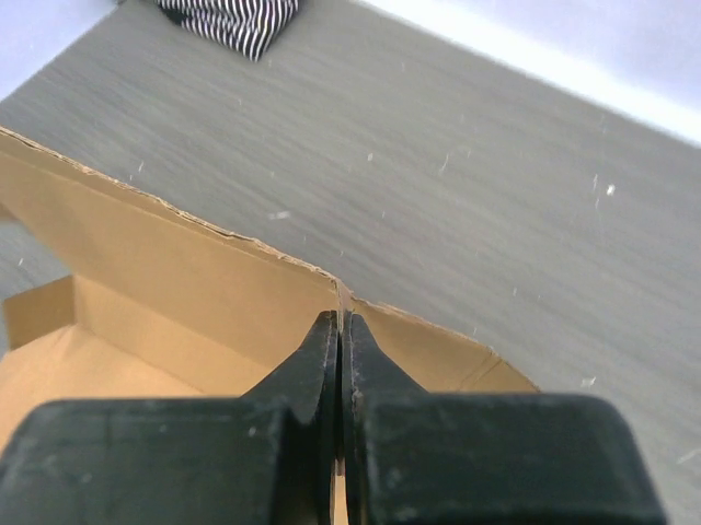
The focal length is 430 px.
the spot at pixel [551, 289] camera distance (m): 0.417
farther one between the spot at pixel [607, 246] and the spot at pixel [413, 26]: spot at pixel [413, 26]
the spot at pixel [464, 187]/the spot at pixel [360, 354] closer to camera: spot at pixel [360, 354]
